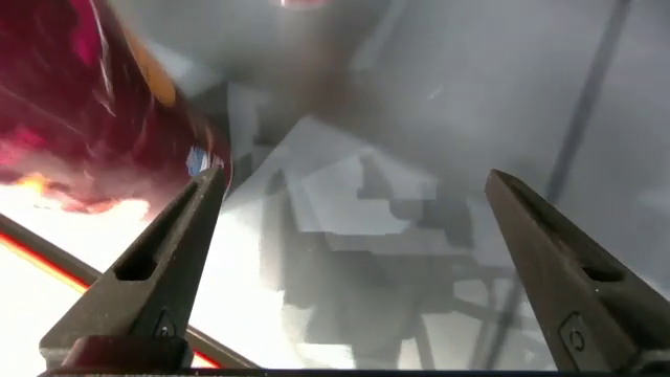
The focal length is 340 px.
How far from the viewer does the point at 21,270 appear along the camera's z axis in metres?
0.19

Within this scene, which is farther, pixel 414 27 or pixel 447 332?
pixel 414 27

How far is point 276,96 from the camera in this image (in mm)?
213

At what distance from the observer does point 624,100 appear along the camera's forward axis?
0.21 meters

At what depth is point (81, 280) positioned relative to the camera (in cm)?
18.7

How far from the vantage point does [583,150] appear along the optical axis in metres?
0.20

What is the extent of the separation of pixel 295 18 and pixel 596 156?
207 mm

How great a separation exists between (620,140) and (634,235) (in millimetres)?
57

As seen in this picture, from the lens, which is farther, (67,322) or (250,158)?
(250,158)

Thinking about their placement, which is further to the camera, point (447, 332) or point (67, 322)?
point (447, 332)

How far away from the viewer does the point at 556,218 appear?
94 mm

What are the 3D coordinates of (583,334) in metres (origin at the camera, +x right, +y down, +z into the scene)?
(0.055, 0.033, 0.076)

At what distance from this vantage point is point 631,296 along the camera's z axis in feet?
0.24

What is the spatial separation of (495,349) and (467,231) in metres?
0.06

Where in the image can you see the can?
[94,115]

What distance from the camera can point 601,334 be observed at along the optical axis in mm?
71

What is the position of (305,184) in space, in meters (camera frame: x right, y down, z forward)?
(-0.017, -0.002, 0.197)

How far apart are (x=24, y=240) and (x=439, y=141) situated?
0.803 ft
